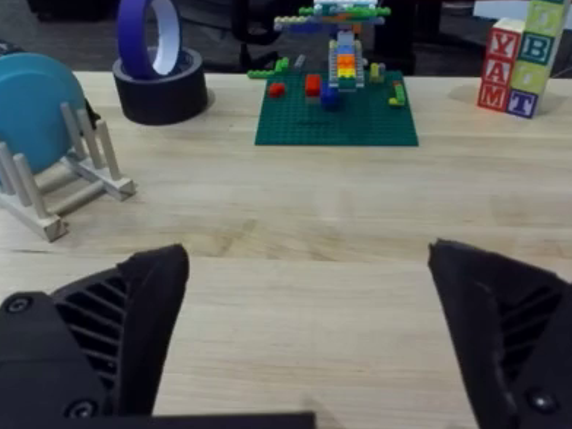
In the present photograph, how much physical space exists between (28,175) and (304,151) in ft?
0.783

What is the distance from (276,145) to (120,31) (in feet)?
0.586

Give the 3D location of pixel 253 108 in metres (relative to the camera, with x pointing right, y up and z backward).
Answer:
(-0.035, 0.115, -0.582)

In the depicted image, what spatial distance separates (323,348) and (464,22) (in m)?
3.014

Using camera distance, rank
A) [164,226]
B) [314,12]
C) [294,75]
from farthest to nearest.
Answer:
[294,75] → [314,12] → [164,226]

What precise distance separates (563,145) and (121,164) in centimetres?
42.4

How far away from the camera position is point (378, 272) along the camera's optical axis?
38.8cm

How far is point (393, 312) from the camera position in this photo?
0.359m

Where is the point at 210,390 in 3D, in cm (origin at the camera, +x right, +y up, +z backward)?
(-4.5, -10.5, -32.0)

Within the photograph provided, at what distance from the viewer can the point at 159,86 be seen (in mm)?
531

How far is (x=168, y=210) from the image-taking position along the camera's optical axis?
17.75 inches

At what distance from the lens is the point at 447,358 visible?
1.082ft

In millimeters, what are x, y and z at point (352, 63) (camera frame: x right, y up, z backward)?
(62, 141, -496)

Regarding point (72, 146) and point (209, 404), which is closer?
point (209, 404)

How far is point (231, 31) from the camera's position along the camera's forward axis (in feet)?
6.234

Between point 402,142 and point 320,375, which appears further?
point 402,142

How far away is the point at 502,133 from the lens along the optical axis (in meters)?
0.527

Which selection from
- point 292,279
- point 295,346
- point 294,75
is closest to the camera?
point 295,346

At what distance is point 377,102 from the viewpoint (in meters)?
0.574

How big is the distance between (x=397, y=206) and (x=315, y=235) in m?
0.078

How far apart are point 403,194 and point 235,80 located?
27.6 cm

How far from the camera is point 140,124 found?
56.1 cm

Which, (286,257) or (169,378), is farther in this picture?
(286,257)
